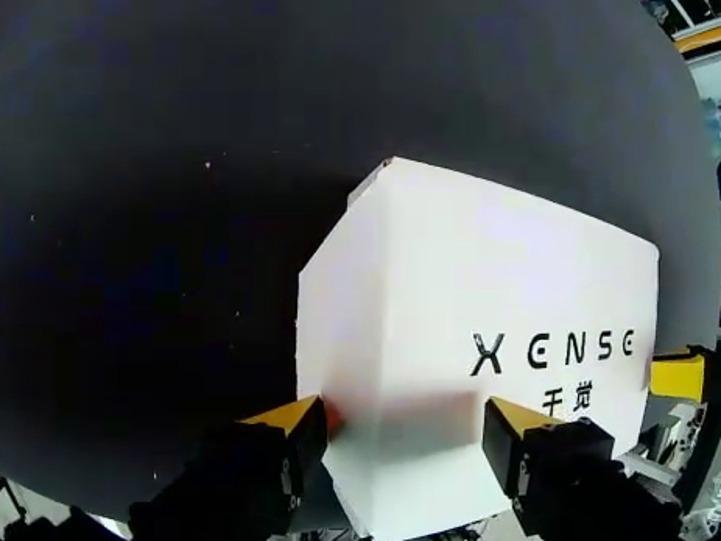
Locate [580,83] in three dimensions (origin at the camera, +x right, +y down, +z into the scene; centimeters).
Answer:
(16.6, -15.2, 18.6)

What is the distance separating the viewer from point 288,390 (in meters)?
0.133

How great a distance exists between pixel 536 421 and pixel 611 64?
1.108 feet

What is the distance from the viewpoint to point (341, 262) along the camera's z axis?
115 mm

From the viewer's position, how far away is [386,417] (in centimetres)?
9.8

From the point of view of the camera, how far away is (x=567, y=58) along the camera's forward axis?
18.3 cm

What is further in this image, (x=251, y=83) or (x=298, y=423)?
(x=251, y=83)

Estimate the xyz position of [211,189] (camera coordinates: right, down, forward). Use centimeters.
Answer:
(-6.3, -3.4, 12.5)

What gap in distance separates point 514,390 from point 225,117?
165 mm

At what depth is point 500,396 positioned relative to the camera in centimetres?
10.9

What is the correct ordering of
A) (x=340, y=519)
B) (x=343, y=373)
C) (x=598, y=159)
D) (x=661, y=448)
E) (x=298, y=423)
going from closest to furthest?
(x=298, y=423) → (x=343, y=373) → (x=340, y=519) → (x=598, y=159) → (x=661, y=448)

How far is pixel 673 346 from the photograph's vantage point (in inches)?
9.13

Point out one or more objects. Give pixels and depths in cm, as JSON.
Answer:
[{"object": "box", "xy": [483, 290], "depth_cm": 10.8}]

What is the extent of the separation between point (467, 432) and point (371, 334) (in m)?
0.053

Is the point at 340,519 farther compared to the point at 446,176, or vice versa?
the point at 340,519

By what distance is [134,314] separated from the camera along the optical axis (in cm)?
11.5

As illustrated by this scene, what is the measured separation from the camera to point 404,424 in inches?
3.90
